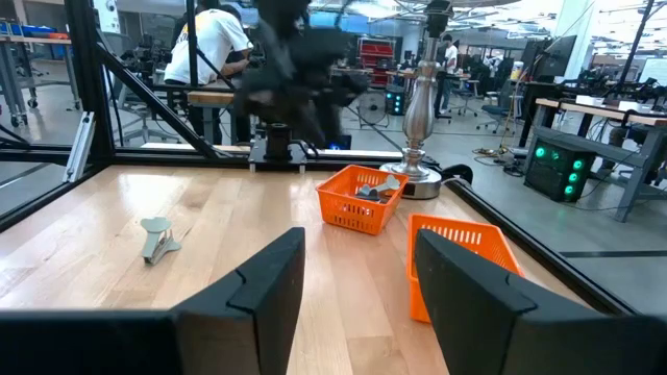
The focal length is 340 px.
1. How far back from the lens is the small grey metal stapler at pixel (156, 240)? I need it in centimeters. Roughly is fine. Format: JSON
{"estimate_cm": 40}
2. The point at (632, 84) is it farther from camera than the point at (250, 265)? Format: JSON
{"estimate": true}
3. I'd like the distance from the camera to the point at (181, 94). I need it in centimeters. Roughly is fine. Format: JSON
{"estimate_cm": 196}
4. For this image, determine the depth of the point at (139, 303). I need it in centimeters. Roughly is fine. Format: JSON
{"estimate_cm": 33}
